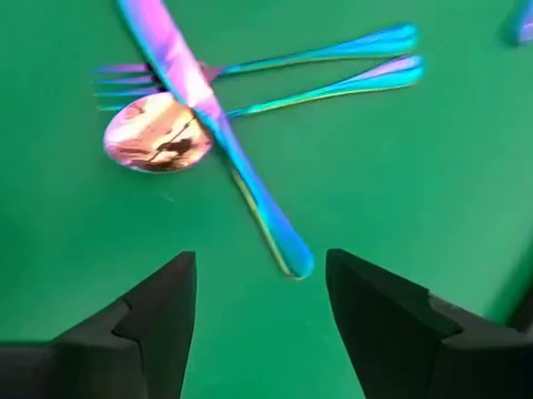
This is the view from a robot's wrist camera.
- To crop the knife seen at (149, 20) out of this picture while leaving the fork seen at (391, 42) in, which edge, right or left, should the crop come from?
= left
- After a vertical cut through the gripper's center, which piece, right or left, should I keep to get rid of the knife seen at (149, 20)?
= right
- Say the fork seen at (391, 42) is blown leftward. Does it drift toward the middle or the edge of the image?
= the middle
